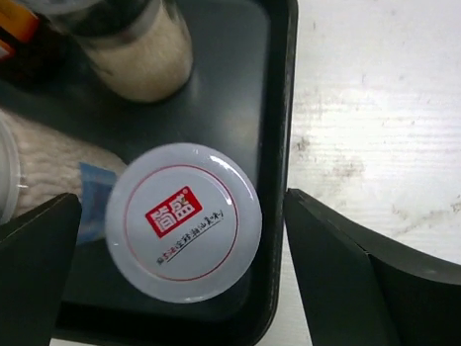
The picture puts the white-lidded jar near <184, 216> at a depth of 6.0 in.
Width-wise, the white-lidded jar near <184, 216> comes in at 2.4 in.
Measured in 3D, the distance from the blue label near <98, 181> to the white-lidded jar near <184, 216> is 2.0 in.
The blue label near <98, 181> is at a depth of 7.1 in.
